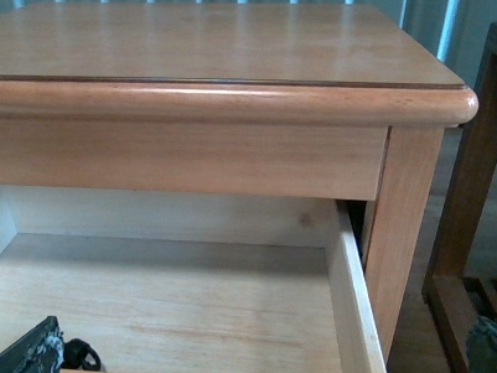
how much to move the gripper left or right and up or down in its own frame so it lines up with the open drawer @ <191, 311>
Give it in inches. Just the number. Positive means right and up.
(-1.2, -8.6)
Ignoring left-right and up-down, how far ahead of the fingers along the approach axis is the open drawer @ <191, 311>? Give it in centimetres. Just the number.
25.7
